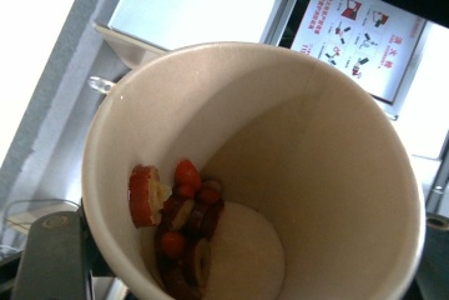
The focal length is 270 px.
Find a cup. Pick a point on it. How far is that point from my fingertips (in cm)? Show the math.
Where the fingertips would meet: pixel (225, 165), depth ≈ 11.2 cm
Cup: pixel (289, 155), depth ≈ 12.1 cm
Ahead = object depth − fingertip depth = 12.1 − 11.2 = 0.9 cm
Right of the fingertips ≈ 3.0 cm
Down from the fingertips ≈ -0.4 cm
Total distance = √(ahead² + right² + down²) = √(0.9² + 3.0² + (-0.4)²) = 3.2 cm
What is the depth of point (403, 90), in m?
1.418
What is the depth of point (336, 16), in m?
1.427
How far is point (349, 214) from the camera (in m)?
0.083
